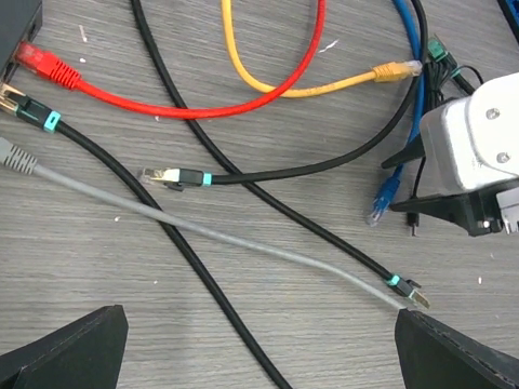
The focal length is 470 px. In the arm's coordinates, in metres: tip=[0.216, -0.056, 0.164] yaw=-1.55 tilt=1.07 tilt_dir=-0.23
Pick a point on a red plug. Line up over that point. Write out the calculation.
Red plug: at (40, 61)
Spot straight below the gripper: (154, 320)
Offset right in the picture: about -0.074 m
Offset up in the picture: about 0.146 m
Picture right, in the arm's axes = (cos(yaw), sin(yaw)) = (cos(-1.55), sin(-1.55)) = (0.021, -1.000)
Picture up, in the arm's axes = (-sin(yaw), cos(yaw)) = (1.000, 0.021)
Move = offset right * picture right + offset up * picture up = -0.074 * (0.021, -1.000) + 0.146 * (1.000, 0.021) = (0.144, 0.077) m
Goal = tip + move = (0.216, -0.056) + (0.144, 0.077) = (0.360, 0.021) m
Distance to move = sqrt(0.144^2 + 0.077^2) = 0.163 m
Lined up before the move (within 0.02 m)? 0.163 >= 0.02, so no
